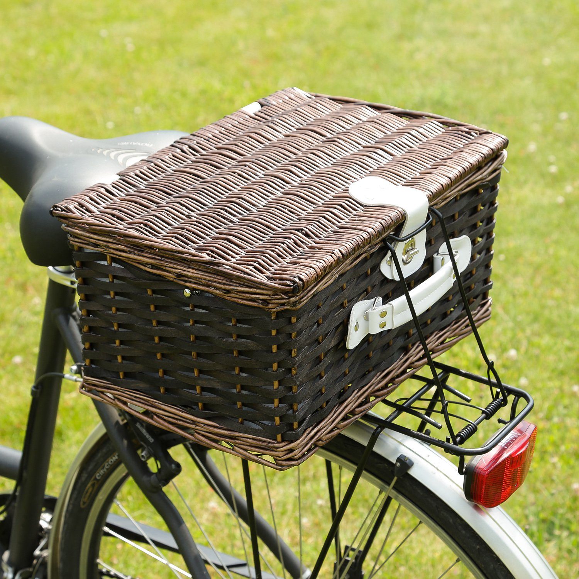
> Which one is farther, camera-wise: pixel (460,488) or pixel (8,160)? Answer in JSON.
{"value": "pixel (8,160)"}
> Which one is farther, camera-wise: pixel (369,150) or pixel (211,281)? Answer in JSON.
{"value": "pixel (369,150)"}
> Let me know the depth of the basket lid. Report lengths in cm. Roughly is fine. Answer in JSON.
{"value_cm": 97}
> Tell me the distance between the basket lid at (274,192) and the red rear reflector at (501,468). Report lengths in cm. Roughly is fine. Answer in JSON.
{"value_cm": 29}
> Tell me how far into the scene the red rear reflector sits, measured from the camera. Report lengths in cm. Roughly is fine. Answer in JSON.
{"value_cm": 96}
